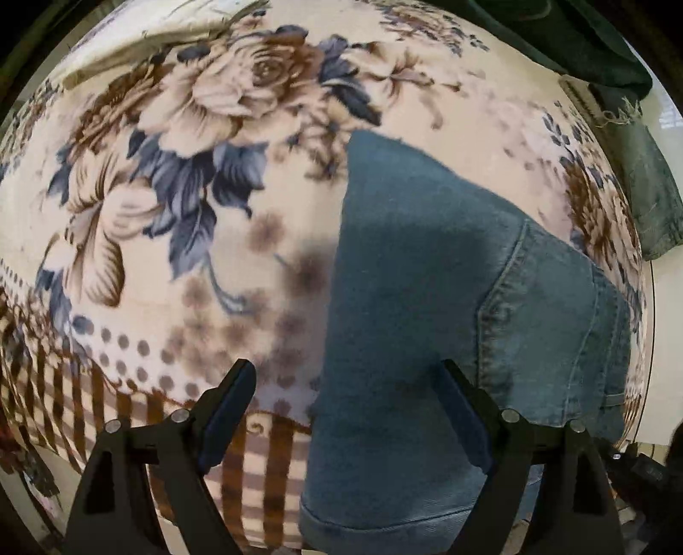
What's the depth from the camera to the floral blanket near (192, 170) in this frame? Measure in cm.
~13.0 cm

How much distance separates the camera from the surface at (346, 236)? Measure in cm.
~13.9 cm

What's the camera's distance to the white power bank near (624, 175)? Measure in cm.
White power bank not found

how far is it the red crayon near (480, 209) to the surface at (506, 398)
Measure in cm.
Can't see any red crayon

